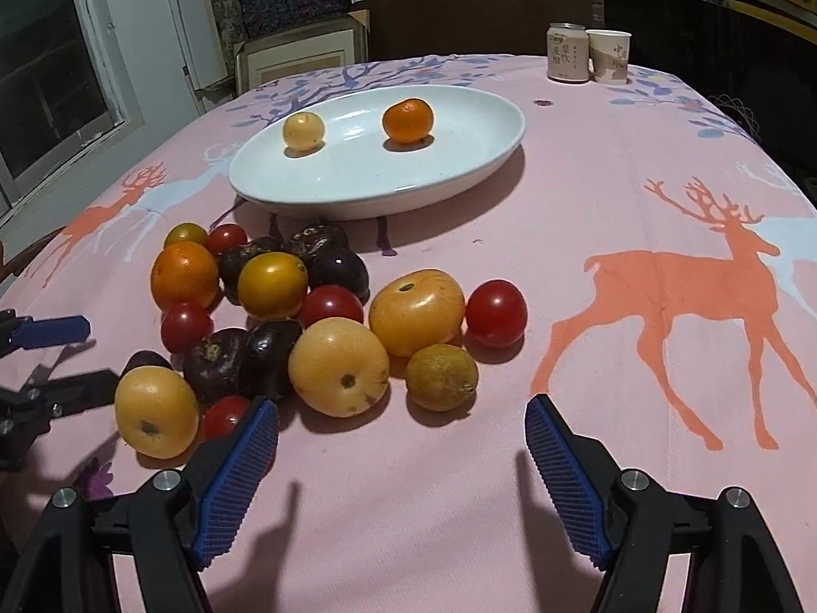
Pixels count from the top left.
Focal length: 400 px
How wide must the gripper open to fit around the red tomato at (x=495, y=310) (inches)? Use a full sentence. The physical width of the red tomato at (x=495, y=310) comes out to 1.1 inches.
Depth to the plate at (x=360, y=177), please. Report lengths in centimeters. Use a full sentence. From the viewpoint of this photo, the plate at (x=360, y=177) is 31.0 centimeters away.
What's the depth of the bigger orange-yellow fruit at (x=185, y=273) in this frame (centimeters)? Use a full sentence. The bigger orange-yellow fruit at (x=185, y=273) has a depth from the camera of 20.4 centimeters.
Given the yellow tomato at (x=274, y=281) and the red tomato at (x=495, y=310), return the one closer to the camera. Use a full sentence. The yellow tomato at (x=274, y=281) and the red tomato at (x=495, y=310) differ in depth, and the closer of them is the red tomato.
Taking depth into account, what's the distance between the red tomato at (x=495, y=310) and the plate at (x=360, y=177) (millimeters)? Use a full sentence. The red tomato at (x=495, y=310) and the plate at (x=360, y=177) are 193 millimeters apart.
